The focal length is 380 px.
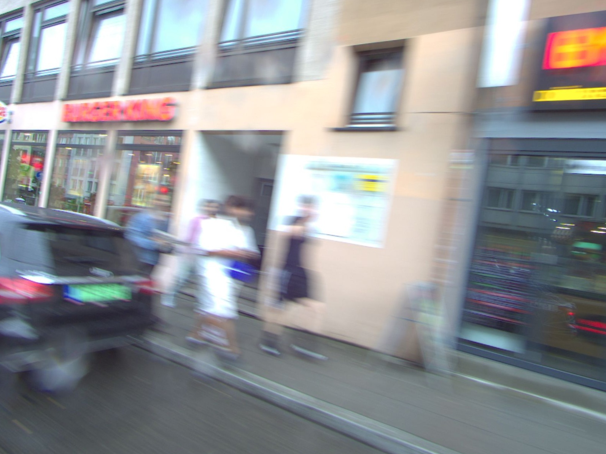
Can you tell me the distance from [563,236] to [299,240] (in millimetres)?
4571

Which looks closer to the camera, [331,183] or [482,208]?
[482,208]

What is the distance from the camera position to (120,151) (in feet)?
27.2

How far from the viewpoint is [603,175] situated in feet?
13.5

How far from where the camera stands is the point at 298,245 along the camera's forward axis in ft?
14.0

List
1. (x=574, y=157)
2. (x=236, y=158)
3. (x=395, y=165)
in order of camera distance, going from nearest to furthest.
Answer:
(x=574, y=157)
(x=395, y=165)
(x=236, y=158)

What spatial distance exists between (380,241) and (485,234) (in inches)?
48.5

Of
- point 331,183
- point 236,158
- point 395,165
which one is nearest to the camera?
point 395,165

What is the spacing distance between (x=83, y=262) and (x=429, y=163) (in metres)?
4.03

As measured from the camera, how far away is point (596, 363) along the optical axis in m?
5.00

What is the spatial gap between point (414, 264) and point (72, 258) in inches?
150

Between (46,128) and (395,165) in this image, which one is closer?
(395,165)

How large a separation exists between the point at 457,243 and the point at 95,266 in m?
3.97

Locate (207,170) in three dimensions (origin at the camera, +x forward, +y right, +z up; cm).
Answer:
(721, -185, 106)

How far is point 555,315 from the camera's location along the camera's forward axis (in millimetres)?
5261

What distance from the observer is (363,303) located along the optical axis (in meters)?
5.09

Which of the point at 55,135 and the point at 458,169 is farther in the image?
the point at 55,135

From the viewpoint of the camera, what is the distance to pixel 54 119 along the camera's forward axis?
9.39m

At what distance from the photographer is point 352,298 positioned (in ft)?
17.0

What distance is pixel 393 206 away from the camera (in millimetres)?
5041

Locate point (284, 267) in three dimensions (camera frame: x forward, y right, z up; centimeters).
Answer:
(427, -21, -45)

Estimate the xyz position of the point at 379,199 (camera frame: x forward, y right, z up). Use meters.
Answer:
(5.14, 1.03, 0.36)

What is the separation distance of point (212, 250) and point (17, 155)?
1042cm
